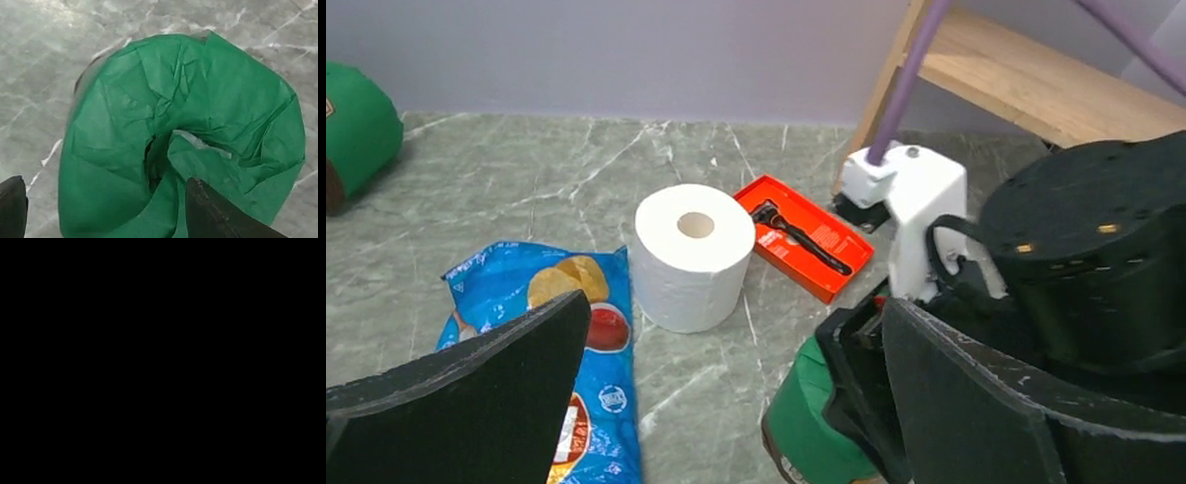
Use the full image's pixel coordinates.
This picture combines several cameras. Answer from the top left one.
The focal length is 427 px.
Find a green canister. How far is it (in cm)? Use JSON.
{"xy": [182, 155], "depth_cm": 18.8}
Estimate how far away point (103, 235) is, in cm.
18.6
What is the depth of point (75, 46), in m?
0.29
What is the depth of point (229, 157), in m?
0.19
